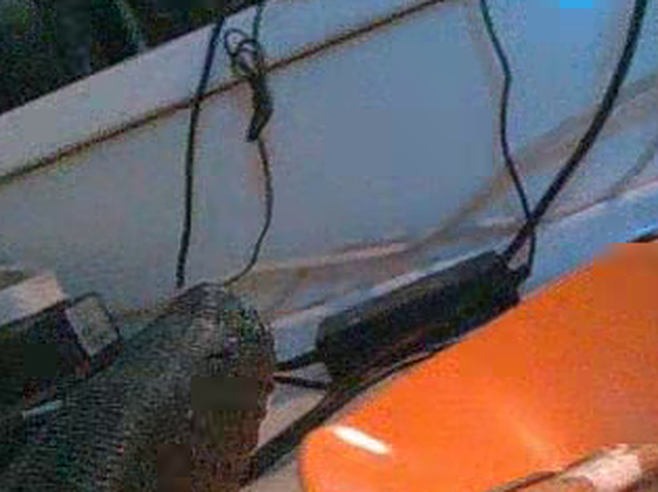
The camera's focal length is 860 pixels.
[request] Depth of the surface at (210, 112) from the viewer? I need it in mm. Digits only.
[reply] 594
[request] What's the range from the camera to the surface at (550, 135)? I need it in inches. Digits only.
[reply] 21.2
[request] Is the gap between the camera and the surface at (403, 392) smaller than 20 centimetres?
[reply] No.
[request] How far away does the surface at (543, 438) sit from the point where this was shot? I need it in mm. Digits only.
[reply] 297
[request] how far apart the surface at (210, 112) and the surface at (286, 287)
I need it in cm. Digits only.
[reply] 12.9
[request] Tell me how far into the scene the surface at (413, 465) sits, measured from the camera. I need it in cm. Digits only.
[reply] 28.0
